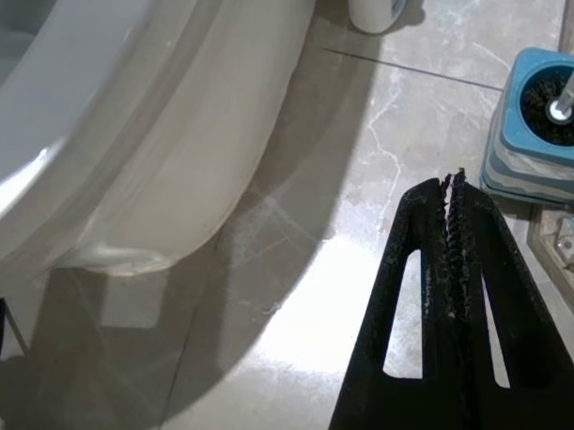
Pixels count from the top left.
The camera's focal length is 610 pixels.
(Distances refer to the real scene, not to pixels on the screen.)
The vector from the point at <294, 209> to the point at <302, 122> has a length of 4 in.
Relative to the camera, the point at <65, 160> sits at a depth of 12 in.
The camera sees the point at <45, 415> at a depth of 26 in.
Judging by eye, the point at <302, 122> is 27 in from the camera.
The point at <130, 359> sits 26 in from the camera.
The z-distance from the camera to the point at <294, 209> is 26 in.
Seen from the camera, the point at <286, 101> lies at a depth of 27 in.
